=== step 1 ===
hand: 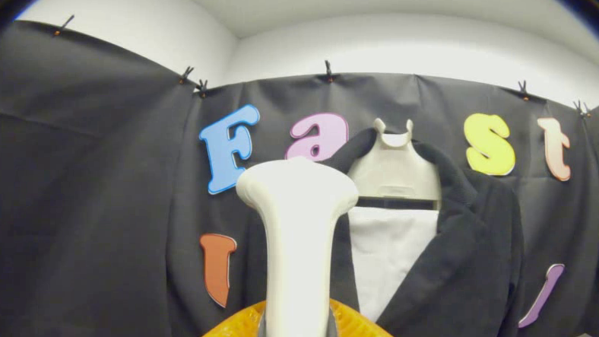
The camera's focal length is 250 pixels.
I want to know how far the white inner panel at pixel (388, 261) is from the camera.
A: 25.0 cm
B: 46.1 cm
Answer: A
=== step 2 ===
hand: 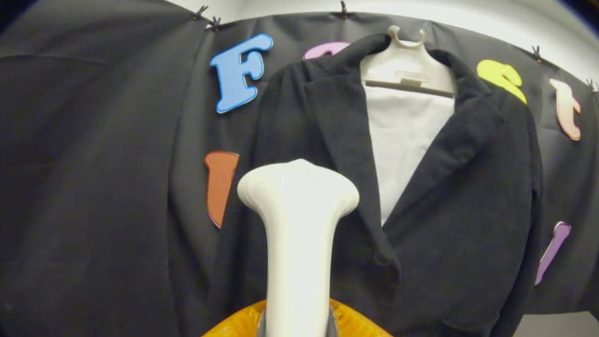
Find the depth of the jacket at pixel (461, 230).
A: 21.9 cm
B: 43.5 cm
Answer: A
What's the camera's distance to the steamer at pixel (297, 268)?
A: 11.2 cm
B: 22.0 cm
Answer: A
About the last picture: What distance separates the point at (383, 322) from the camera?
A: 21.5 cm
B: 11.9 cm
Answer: A
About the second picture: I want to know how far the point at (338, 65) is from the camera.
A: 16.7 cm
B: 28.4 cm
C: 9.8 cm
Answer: B
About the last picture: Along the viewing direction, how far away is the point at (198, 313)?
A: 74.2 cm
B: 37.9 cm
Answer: A
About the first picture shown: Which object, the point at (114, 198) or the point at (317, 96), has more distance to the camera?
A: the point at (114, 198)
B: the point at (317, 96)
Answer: B
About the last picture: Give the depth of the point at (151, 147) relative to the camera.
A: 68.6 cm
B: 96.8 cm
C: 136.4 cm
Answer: A
